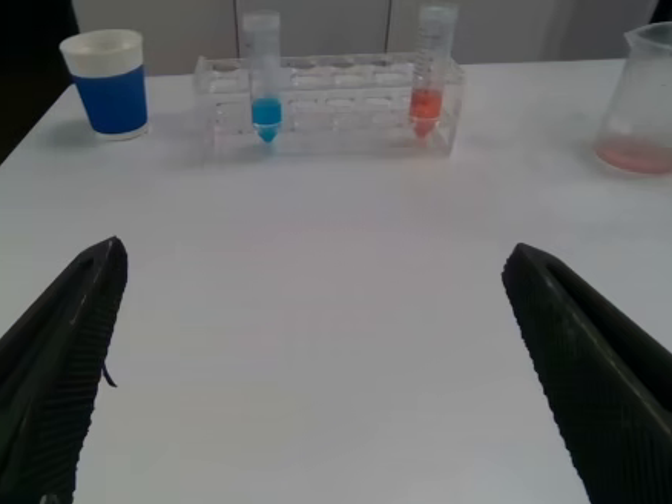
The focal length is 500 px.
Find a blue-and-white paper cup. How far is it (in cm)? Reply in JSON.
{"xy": [102, 53], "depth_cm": 44.9}
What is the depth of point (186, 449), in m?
0.25
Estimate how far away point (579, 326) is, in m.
0.08
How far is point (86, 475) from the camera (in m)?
0.24
